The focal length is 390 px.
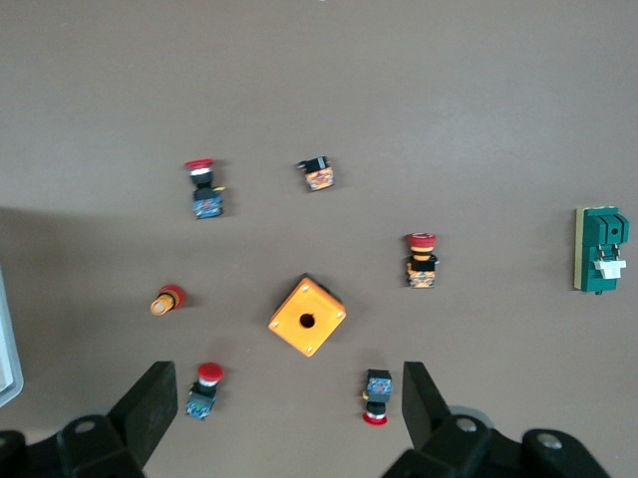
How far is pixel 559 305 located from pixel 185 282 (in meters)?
0.558

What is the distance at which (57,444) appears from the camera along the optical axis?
10.0 cm

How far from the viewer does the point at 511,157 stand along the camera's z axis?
54.0cm

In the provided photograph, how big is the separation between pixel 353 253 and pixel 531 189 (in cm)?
27.0

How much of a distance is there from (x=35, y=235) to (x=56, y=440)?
56.7 cm

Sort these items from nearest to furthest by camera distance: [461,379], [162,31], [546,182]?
[162,31] < [546,182] < [461,379]

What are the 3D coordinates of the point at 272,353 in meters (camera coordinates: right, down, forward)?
(-0.075, 0.166, 0.584)

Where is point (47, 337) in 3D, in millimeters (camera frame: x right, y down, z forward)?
(-413, 141, 575)

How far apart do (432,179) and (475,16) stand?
0.220 m

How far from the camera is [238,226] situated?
0.551m

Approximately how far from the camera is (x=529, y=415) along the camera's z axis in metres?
0.607

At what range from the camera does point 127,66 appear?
51.3 centimetres

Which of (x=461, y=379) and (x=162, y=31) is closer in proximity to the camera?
(x=162, y=31)

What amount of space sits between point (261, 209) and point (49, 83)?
1.083ft

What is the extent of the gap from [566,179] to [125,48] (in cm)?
63.5

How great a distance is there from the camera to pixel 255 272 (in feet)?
1.846

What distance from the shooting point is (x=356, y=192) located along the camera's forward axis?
545 mm

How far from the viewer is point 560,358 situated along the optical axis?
1.938ft

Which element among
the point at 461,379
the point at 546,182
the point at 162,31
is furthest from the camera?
the point at 461,379

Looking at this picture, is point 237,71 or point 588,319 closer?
point 237,71

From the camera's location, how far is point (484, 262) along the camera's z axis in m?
0.565

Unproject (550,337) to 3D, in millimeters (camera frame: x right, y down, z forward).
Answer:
(349, 143, 585)

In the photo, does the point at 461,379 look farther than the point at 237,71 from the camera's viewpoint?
Yes
